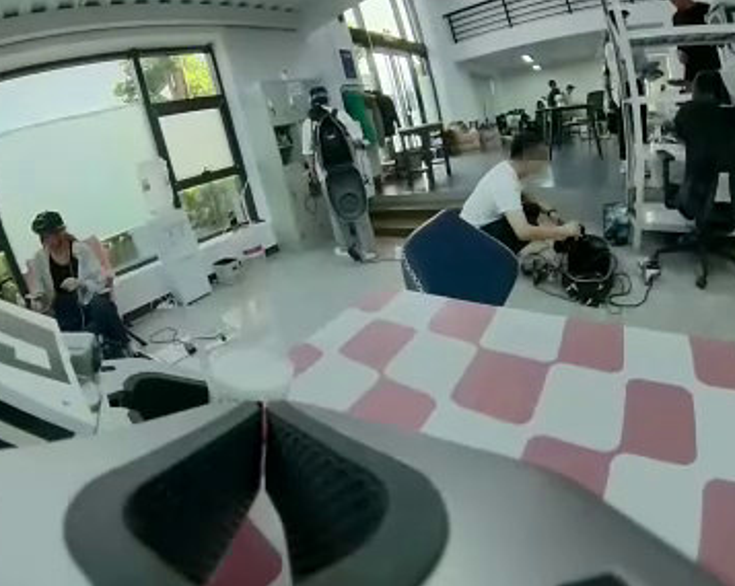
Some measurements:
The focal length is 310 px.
How far away from the viewer does the point at <412, 410> sit?
The point at <412, 410> lies at roughly 0.28 meters from the camera.

How far away from the viewer does the point at <480, 21> sit?
The point at <480, 21> lies at roughly 5.27 meters from the camera.

How far away from the viewer does the point at <173, 38> sit?
The point at <173, 38> lies at roughly 2.09 meters from the camera.

How far away from the viewer does the point at <330, 251> sit?
The point at <330, 251> lies at roughly 3.19 meters from the camera.

How far away from the viewer does the point at <192, 364> sit?
The point at <192, 364> lies at roughly 1.66 meters from the camera.

How far away from the viewer does the point at <270, 334> sit?
The point at <270, 334> lies at roughly 1.95 meters from the camera.

Camera-to-point at <439, 278> range?
From the lens, the point at <439, 278> is about 0.63 meters away.

Please determine how far apart the point at <330, 251> and the point at <192, 364> are.
The distance of the point at <330, 251> from the point at <192, 364> is about 1.88 meters.

